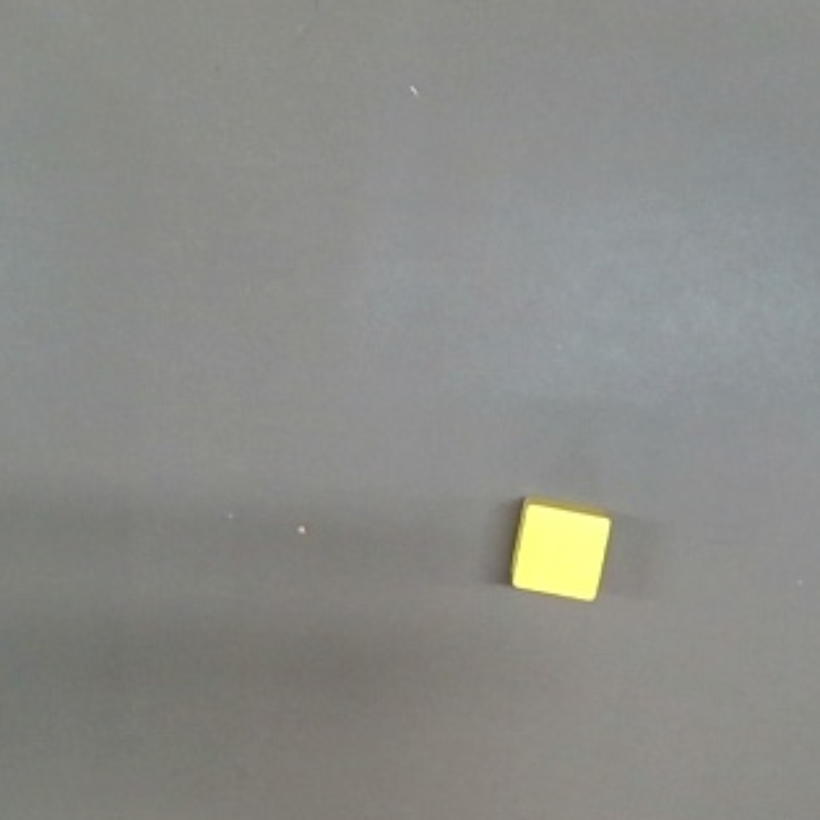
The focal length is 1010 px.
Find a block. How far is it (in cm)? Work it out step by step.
Position in the image: (560, 553)
Endpoints: (513, 542), (605, 559)
Size in pixels = sqrt((605 - 513)^2 + (559 - 542)^2) = 94 px
Physical size: about 5.4 cm
Distance from the camera = focal length * physical size / size in pixels = 1010 * 5.4 / 94 = 58.0 cm
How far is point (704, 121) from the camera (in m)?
0.603
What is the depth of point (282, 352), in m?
0.617
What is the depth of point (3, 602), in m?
0.634
